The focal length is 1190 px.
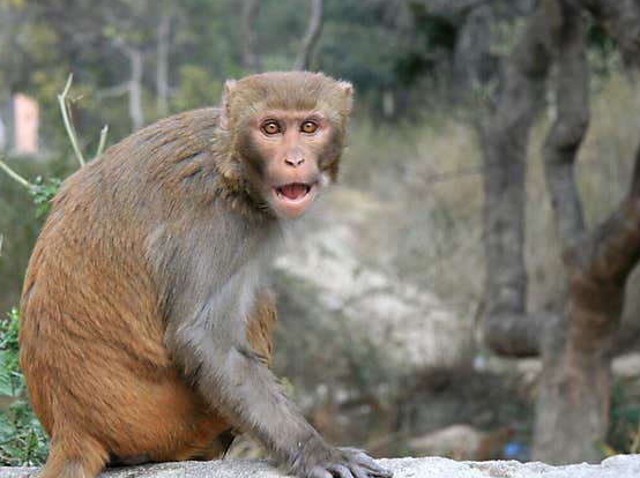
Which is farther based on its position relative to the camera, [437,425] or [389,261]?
[389,261]

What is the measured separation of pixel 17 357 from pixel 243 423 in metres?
1.47

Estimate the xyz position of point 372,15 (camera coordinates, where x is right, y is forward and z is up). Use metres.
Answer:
(0.97, 22.16, 4.13)

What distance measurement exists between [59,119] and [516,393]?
19.9ft

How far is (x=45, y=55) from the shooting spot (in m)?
25.0

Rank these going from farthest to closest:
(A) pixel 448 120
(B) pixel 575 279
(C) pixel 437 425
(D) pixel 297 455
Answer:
(A) pixel 448 120, (C) pixel 437 425, (B) pixel 575 279, (D) pixel 297 455

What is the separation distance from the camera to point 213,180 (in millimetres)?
4078

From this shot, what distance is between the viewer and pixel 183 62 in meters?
28.2

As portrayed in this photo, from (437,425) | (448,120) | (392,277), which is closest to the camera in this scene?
(437,425)

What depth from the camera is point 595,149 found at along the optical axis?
1443cm

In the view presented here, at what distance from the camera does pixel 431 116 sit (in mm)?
19309

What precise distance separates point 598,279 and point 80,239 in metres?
5.36

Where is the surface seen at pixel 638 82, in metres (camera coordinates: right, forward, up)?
(3.89, 14.73, 1.91)

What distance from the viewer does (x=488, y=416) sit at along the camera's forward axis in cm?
1209

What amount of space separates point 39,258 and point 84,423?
61 cm

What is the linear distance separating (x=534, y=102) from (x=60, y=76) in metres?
15.4

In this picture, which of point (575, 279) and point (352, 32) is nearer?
point (575, 279)

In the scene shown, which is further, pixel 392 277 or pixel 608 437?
pixel 392 277

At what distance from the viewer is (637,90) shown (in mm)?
14635

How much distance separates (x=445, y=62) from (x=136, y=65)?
865 centimetres

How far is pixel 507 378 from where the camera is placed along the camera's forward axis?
12.8m

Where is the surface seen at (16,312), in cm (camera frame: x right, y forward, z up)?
(-127, 493, -31)

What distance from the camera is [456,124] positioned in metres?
17.5
